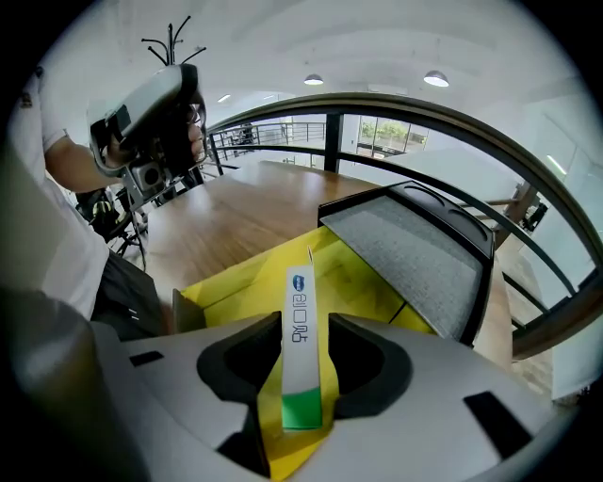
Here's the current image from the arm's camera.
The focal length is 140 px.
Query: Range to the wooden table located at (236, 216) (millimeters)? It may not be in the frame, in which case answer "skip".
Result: 339 millimetres
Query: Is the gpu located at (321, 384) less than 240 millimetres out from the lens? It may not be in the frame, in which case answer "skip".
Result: skip
